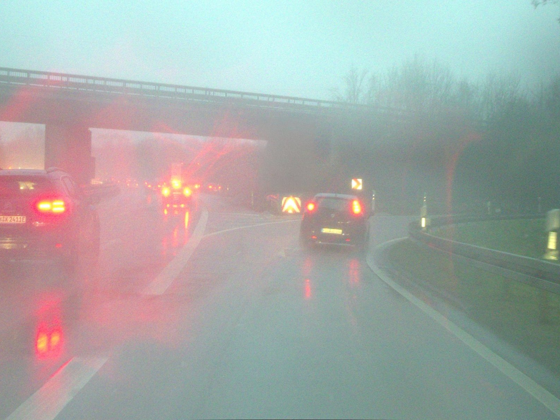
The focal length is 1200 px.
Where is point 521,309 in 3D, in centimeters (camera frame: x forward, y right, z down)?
(1285, 259, 106)

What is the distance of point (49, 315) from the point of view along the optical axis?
56.6 ft

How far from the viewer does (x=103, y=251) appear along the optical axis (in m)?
17.5

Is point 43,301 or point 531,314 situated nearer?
point 531,314

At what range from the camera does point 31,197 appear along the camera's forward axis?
17305mm

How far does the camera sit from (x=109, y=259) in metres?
17.5

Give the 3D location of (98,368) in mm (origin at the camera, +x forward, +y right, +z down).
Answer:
(9746, -1471, 1281)

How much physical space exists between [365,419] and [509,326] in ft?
18.0

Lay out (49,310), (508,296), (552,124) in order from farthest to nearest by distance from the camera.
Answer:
(49,310), (508,296), (552,124)

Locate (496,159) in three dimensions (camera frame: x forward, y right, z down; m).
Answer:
(12.93, 2.34, -0.54)

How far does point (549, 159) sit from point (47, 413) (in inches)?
269

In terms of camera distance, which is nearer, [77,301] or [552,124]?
[552,124]

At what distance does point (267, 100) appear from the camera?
75001 millimetres

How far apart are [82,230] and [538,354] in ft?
27.0

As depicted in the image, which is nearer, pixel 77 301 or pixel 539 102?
pixel 539 102

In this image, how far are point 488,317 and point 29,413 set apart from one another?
6955 mm

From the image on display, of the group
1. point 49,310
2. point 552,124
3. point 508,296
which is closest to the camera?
point 552,124

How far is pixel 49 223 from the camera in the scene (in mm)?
17330

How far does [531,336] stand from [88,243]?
7.31 meters

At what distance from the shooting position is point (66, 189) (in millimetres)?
17495

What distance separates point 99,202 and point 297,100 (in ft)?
191

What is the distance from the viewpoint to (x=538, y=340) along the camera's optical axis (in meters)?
12.0

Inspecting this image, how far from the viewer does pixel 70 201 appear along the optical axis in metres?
17.4
